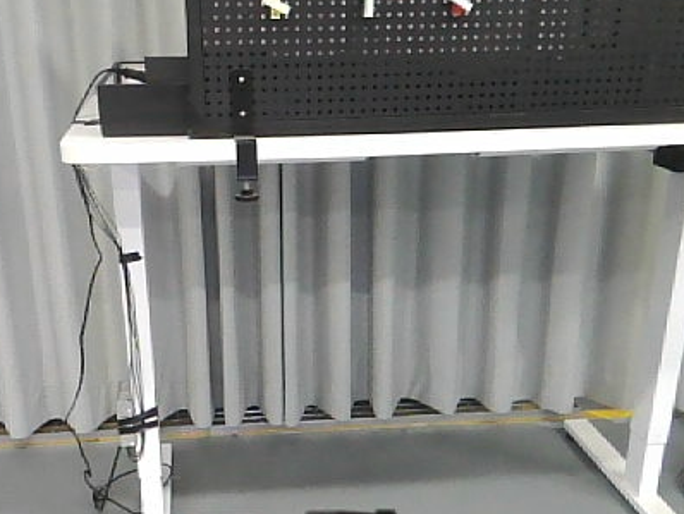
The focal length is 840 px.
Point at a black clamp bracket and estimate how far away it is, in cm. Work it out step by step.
Location: (241, 91)
Edge pixels: (240, 69), (248, 199)
Apparent size = √((248 − 240)² + (199 − 69)²) = 130 px
Actual size ≈ 17.6 cm
Distance from the camera = focal length × actual size ÷ apparent size = 840 × 17.6 ÷ 130 = 113.7 cm
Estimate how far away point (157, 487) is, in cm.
168.1
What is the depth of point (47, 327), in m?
2.066
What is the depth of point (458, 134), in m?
1.221
